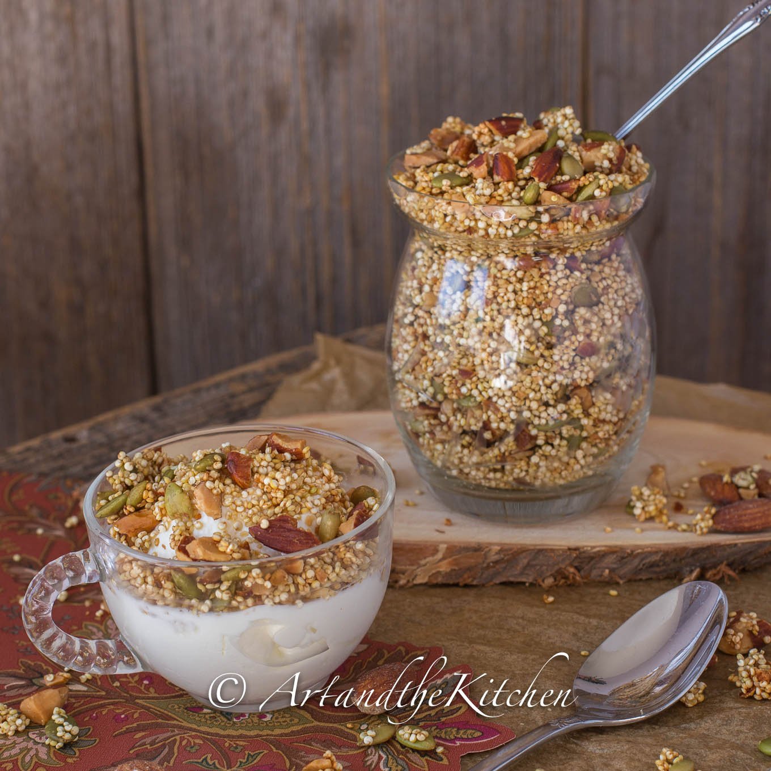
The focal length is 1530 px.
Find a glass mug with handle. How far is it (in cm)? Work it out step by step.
Position in the image: (201, 593)
Edges: (32, 640), (389, 556)
Size in the image = sqrt((389 - 32)^2 + (640 - 556)^2) = 367 px
True size ≈ 10.4 cm
Distance = focal length * true size / size in the image = 1530 * 10.4 / 367 = 43.4 cm
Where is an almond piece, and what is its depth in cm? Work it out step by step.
Position in the image: (284, 535)
Edges: (249, 529), (321, 542)
Size in the image = sqrt((321 - 249)^2 + (542 - 529)^2) = 73 px
True size ≈ 2.1 cm
Distance = focal length * true size / size in the image = 1530 * 2.1 / 73 = 44.0 cm
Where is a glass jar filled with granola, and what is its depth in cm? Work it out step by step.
Position in the image: (520, 313)
Edges: (520, 115), (522, 520)
Size in the image = sqrt((522 - 520)^2 + (520 - 115)^2) = 405 px
True size ≈ 13.4 cm
Distance = focal length * true size / size in the image = 1530 * 13.4 / 405 = 50.6 cm
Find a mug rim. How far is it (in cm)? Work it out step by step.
Position in the image: (250, 561)
Edges: (84, 517), (394, 478)
Size in the image = sqrt((394 - 84)^2 + (517 - 478)^2) = 312 px
True size ≈ 9.1 cm
Distance = focal length * true size / size in the image = 1530 * 9.1 / 312 = 44.6 cm
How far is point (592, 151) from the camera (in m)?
0.498
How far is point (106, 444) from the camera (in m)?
0.652
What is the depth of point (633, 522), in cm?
53.8
